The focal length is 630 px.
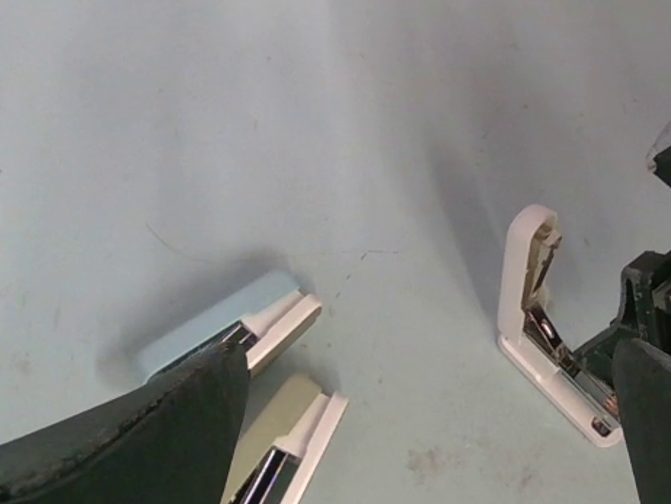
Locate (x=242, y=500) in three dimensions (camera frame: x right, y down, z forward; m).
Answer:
(-0.046, 0.127, 0.326)

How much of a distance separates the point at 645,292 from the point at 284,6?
386 mm

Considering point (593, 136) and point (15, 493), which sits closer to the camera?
point (15, 493)

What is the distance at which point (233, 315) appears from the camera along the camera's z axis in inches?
14.65

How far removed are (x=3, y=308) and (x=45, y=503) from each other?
1.117 feet

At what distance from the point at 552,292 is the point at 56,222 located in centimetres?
33.0

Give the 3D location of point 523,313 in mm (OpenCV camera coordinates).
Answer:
(117, 38, 374)

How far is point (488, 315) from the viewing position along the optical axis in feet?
1.389

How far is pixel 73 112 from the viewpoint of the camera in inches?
17.78

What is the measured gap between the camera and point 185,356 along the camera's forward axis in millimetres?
358

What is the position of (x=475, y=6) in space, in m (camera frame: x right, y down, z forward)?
(0.131, -0.227, 0.574)

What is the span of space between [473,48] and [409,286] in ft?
0.812

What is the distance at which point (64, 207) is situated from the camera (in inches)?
16.47

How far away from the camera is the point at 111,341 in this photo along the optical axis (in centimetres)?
38.2

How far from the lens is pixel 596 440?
15.20 inches

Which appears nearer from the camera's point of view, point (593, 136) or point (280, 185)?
point (280, 185)

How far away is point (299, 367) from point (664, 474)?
297mm

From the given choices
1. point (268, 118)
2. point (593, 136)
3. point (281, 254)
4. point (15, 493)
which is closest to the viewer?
point (15, 493)

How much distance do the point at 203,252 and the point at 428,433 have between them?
18.2 cm

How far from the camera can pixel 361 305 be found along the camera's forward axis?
1.360 ft

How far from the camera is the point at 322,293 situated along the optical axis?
16.30 inches

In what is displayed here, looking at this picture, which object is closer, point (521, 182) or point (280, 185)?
point (280, 185)

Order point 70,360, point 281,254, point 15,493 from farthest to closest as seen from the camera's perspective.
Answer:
point 281,254 → point 70,360 → point 15,493
